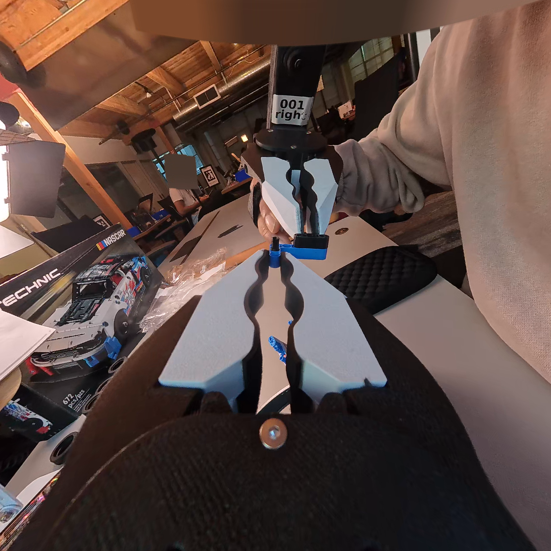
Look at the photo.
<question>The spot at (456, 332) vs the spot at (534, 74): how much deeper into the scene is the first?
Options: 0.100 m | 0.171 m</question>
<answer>0.100 m</answer>
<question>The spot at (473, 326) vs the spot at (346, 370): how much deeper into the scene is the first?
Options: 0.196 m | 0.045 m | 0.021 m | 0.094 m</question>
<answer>0.196 m</answer>
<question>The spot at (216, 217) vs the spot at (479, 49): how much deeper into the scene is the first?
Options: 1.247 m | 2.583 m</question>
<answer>1.247 m</answer>
